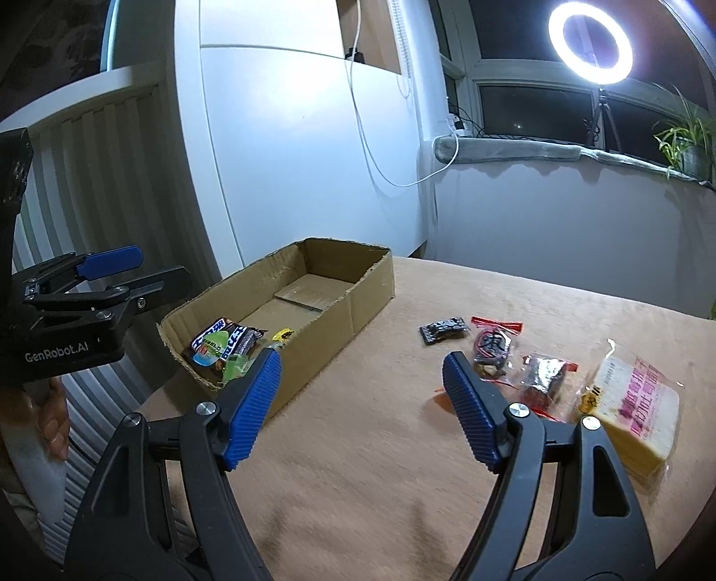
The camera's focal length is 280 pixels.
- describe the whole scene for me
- an open cardboard box with a few colourful packets inside sits on a tan table, and more wrapped snacks lie to its right. black gripper jaws with blue pads are in the foreground, and another gripper held by a hand is at the left edge. behind the table are a white cabinet, a lit ring light by dark windows and a green plant.
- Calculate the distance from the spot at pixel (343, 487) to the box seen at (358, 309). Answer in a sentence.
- I get 0.179 m.
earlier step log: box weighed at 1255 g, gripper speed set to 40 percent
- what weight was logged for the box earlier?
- 1255 g
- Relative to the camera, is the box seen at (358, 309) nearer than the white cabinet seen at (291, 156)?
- yes
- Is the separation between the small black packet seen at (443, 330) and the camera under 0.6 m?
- yes
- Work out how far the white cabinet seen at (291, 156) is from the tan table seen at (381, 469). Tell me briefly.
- approx 0.421 m
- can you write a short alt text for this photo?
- a gripper's blue-padded jaws reach over a tan table with an open cardboard box and several packaged snacks.
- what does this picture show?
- it shows a tabletop with packaged snacks on the right and an open cardboard box on the left, seen from between two black and blue gripper jaws.
